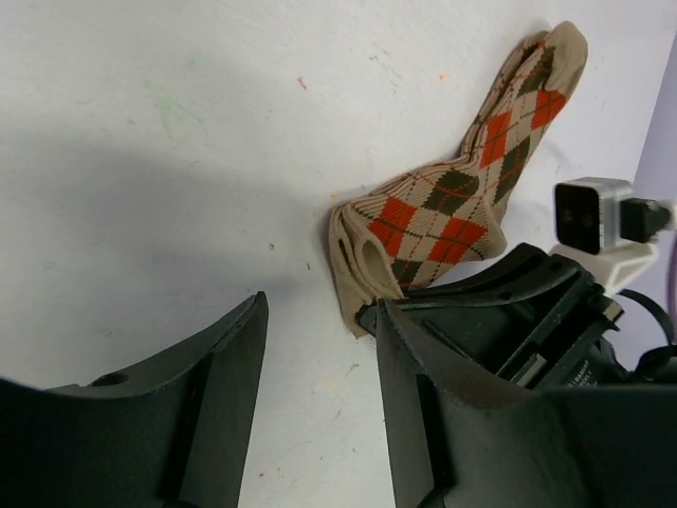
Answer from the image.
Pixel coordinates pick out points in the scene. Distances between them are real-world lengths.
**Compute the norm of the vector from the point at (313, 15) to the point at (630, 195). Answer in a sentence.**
They're about 19.4 centimeters apart.

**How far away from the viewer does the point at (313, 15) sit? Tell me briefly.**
About 18.3 centimeters.

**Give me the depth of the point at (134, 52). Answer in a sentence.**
I'd estimate 14.0 centimeters.

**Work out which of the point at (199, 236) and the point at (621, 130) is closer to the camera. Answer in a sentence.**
I'd say the point at (199, 236).

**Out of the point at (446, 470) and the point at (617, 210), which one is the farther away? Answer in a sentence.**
The point at (617, 210) is more distant.

